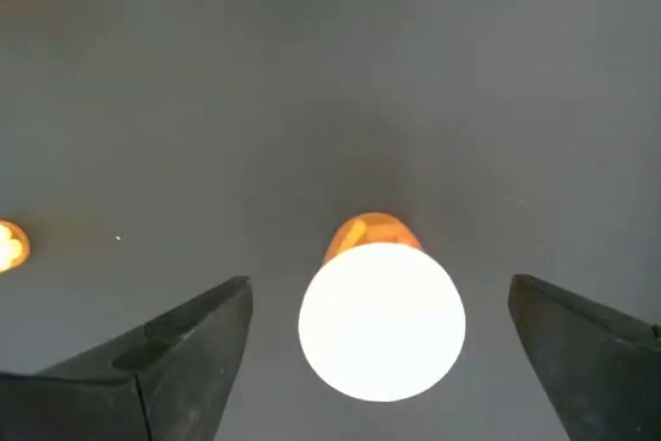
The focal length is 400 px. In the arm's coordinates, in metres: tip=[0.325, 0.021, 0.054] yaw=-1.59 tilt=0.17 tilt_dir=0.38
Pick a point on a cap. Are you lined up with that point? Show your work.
Cap: at (380, 321)
Spot straight below the gripper: (380, 290)
Error right in the picture ≈ 0.000 m
Error up in the picture ≈ -0.008 m
Picture right, in the arm's axes = (cos(yaw), sin(yaw)) = (cos(-1.59), sin(-1.59)) = (-0.019, -1.000)
Picture up, in the arm's axes = (-sin(yaw), cos(yaw)) = (1.000, -0.019)
Move = error right × picture right + error up × picture up = 0.000 × (-0.019, -1.000) + (-0.008) × (1.000, -0.019) = (-0.008, 0.000) m
Goal = tip + move = (0.325, 0.021) + (-0.008, 0.000) = (0.317, 0.021) m
Length of the move = √((-0.008)² + 0.000²) = 0.008 m
Lined up (within 0.02 m)? 0.008 < 0.02, so yes
